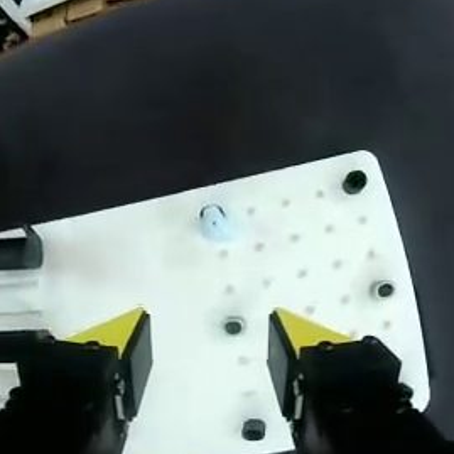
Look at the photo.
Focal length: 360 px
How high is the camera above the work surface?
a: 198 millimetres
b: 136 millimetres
a
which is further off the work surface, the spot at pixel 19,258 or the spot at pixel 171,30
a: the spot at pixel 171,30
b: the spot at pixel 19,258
b
